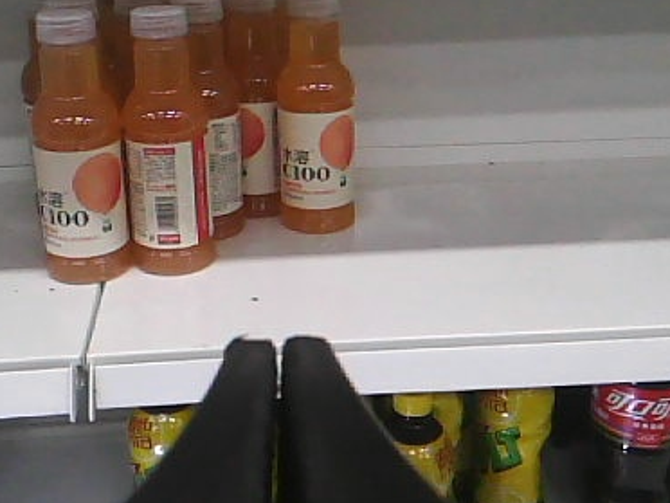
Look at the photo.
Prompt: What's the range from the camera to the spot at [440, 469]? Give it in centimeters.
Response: roughly 71.7 cm

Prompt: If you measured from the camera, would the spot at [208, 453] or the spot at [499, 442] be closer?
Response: the spot at [208, 453]

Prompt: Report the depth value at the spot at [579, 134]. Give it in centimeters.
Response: roughly 91.5 cm

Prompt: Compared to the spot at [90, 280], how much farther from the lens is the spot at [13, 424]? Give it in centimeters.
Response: roughly 33.2 cm

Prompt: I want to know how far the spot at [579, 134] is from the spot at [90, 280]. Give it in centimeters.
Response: roughly 51.8 cm

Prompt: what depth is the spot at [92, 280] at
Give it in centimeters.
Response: roughly 65.8 cm

